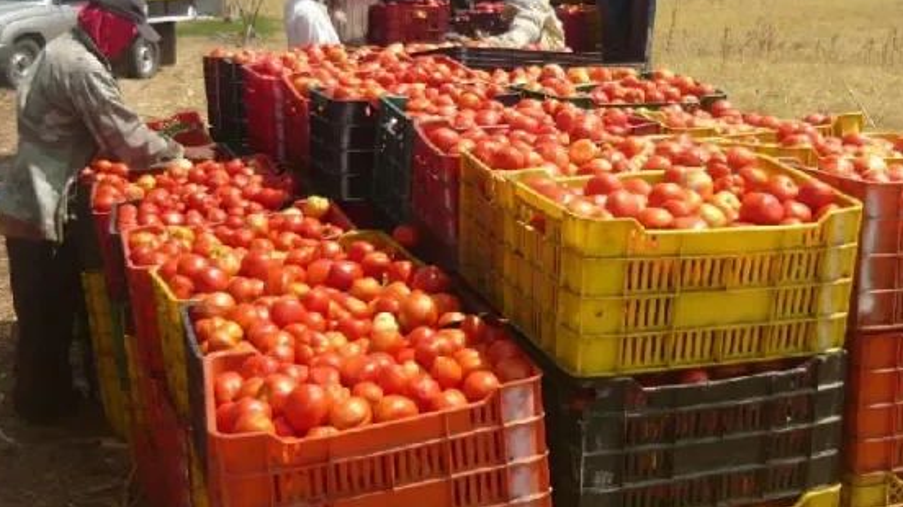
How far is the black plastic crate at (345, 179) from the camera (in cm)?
499.2
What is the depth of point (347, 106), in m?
4.918
